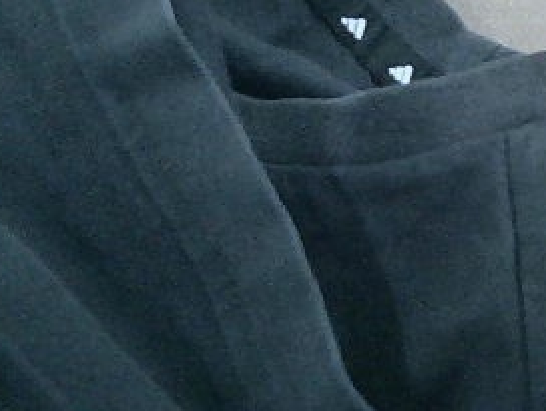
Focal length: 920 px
**Question:** What's the distance from my viewpoint to the surface at [501, 280]? Tell me briefly.
**Answer:** Depth: 16.3 centimeters.

**Question:** the surface at [425, 64] or the surface at [537, 196] nearer to camera
Tell me briefly.
**Answer:** The surface at [537, 196] sits closer.

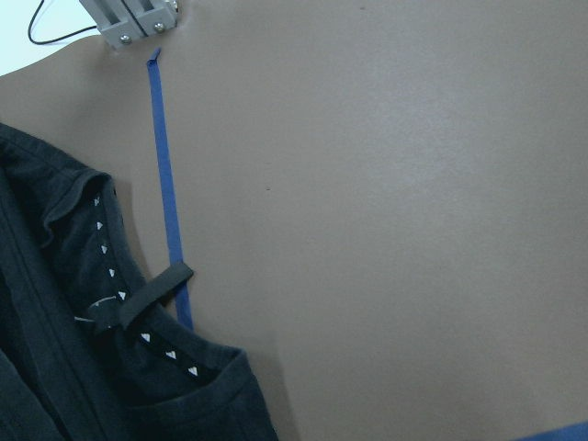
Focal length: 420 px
**Question:** What's the distance from my viewpoint to the surface at [337, 389]? Tell me briefly.
**Answer:** Depth: 23.9 centimeters.

**Question:** the surface at [544, 412] or the surface at [470, 130] nearer to camera
Tell me briefly.
**Answer:** The surface at [544, 412] sits closer.

